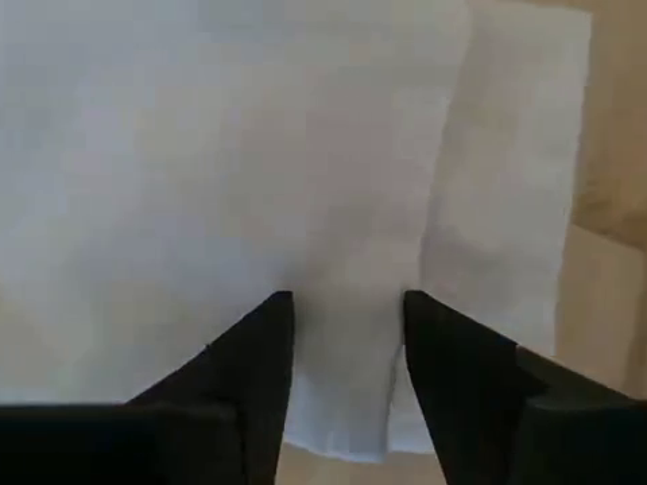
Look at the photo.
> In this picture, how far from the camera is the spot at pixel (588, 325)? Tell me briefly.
Estimated at 4.4 in.
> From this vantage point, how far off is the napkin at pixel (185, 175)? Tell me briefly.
Maybe 4.2 in.
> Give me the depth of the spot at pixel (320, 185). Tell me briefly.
Close to 4.3 in.
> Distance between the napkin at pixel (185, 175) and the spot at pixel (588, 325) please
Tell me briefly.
That's roughly 4.2 in.
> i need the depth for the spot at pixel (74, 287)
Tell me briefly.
It's roughly 4.1 in from the lens.
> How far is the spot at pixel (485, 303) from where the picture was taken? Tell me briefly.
Approximately 4.4 in.
